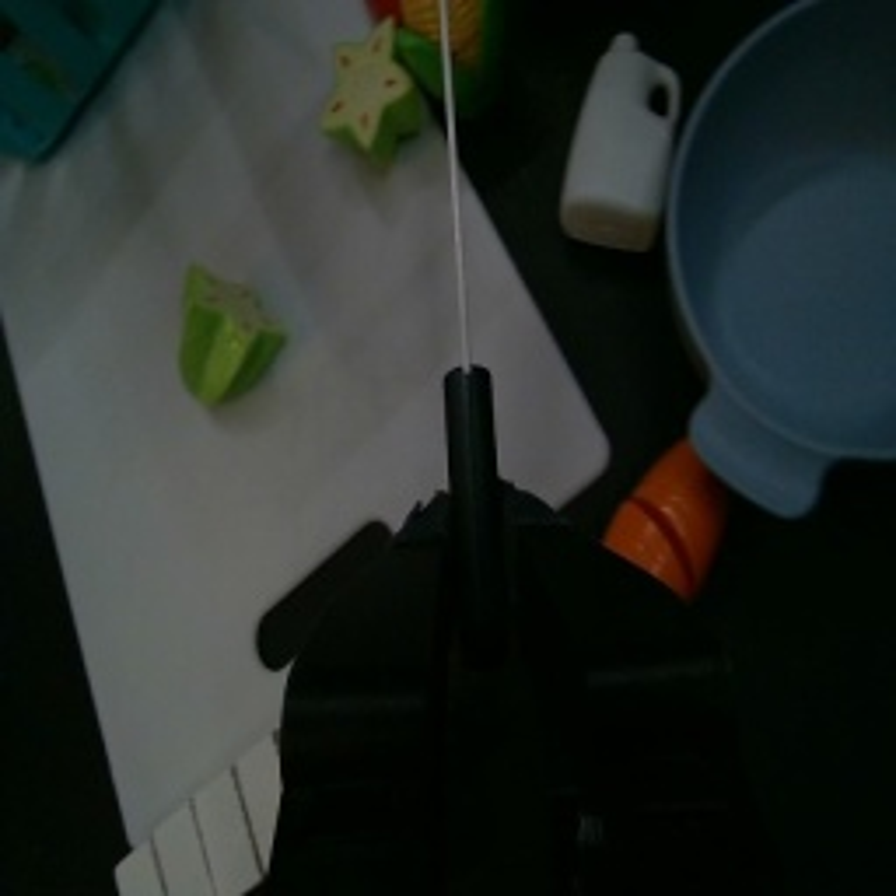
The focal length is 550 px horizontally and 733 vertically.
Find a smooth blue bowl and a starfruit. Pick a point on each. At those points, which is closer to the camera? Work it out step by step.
Smooth blue bowl: pixel (824, 267), depth ≈ 21.6 cm
Starfruit: pixel (232, 337), depth ≈ 26.0 cm
Comparison: 21.6 < 26.0
Closer to the camera: smooth blue bowl
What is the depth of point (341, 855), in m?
0.07
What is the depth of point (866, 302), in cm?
21.0
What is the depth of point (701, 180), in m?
0.20
